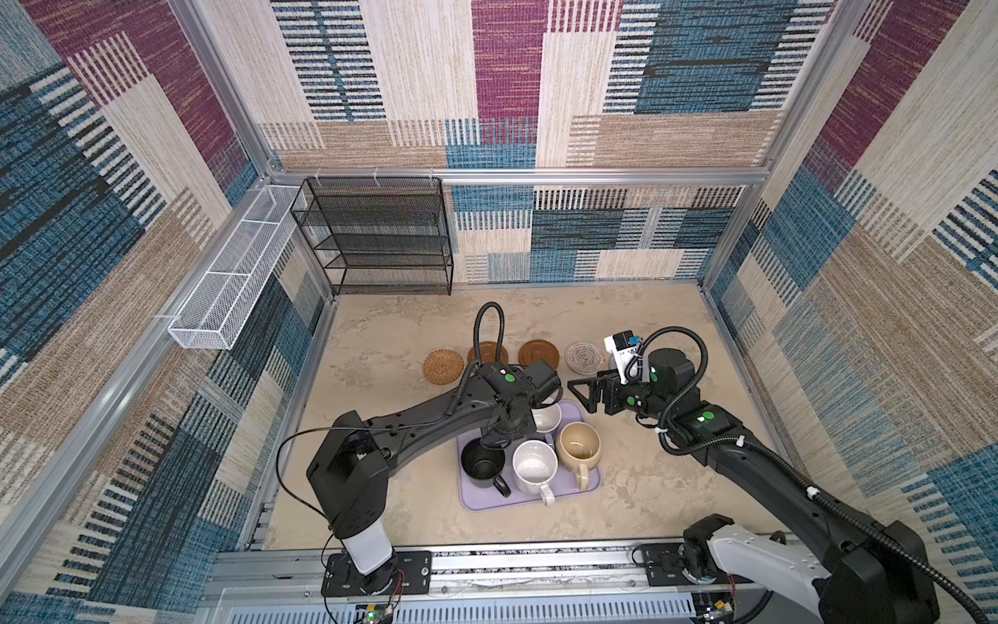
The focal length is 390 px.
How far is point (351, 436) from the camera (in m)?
0.488
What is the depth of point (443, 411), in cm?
51.0
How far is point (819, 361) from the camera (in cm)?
83.2
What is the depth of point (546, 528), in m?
0.803
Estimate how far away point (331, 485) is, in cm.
46.5
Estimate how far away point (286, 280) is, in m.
1.039
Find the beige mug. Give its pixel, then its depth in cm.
(578, 443), 89.3 cm
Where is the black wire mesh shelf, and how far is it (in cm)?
(366, 233), 111.1 cm
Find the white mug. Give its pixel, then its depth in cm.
(535, 463), 86.6 cm
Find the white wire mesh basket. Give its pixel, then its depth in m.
(222, 299), 0.738 m
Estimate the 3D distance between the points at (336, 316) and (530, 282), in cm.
60.2
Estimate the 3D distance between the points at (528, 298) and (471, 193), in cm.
35.5
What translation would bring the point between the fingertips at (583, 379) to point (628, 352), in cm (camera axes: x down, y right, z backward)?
-6.2, 6.2, 9.2
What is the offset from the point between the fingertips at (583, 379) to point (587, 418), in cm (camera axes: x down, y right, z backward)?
11.3, 3.6, -13.8
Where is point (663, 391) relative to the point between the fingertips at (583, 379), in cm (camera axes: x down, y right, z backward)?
-0.4, 9.4, 17.0
